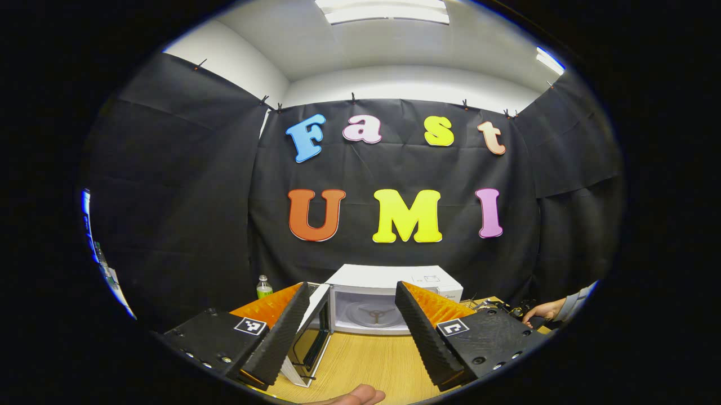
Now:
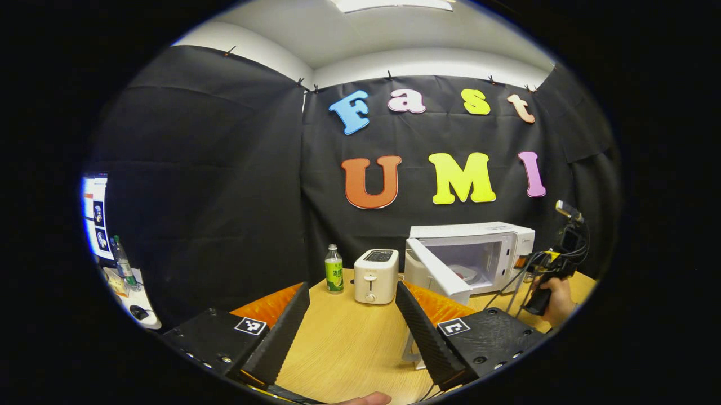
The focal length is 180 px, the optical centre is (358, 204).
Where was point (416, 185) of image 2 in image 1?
[358, 221]
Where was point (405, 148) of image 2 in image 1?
[352, 182]
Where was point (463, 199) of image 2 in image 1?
[405, 239]
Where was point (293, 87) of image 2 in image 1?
[255, 106]
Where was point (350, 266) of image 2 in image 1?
hidden
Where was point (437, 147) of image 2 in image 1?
[385, 181]
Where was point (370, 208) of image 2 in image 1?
[311, 240]
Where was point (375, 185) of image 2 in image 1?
[317, 219]
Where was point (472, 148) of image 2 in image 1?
[424, 184]
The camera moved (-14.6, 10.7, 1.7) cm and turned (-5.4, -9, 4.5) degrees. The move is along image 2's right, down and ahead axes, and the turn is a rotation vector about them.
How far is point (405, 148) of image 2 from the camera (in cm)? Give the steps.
Same point in image 1: (352, 182)
Lens distortion: too large to triangulate
Depth ≈ 84.1 cm
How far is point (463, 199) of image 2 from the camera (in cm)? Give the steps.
Same point in image 1: (405, 239)
Lens distortion: too large to triangulate
Depth ≈ 74.6 cm
